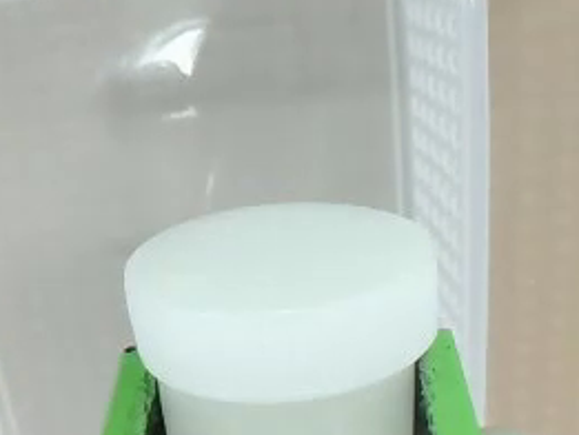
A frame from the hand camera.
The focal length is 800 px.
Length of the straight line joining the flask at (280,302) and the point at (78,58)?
21.0 centimetres
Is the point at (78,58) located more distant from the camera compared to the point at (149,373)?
Yes
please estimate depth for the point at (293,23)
30.3 centimetres
